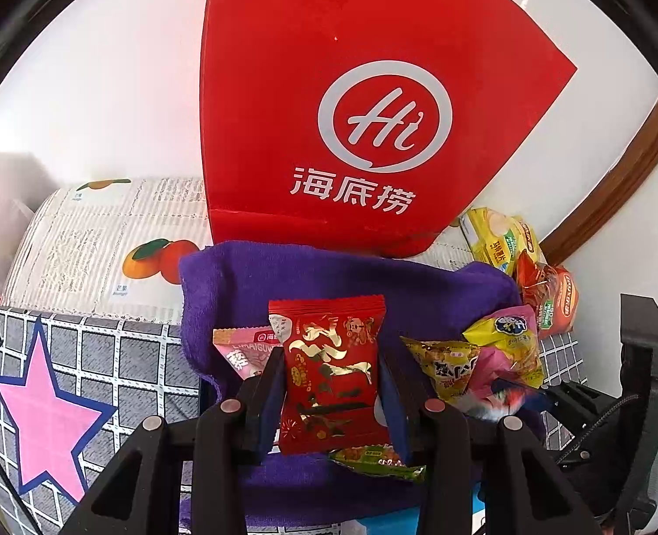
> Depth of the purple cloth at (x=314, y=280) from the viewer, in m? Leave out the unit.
0.227
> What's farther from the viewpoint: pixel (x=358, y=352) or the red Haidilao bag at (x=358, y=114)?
red Haidilao bag at (x=358, y=114)
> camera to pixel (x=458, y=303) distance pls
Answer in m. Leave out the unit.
0.271
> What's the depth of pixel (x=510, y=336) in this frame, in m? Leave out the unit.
0.216
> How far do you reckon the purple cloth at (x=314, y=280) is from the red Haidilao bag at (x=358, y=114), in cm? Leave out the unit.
13.7
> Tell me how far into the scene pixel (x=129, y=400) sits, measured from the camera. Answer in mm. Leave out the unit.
145
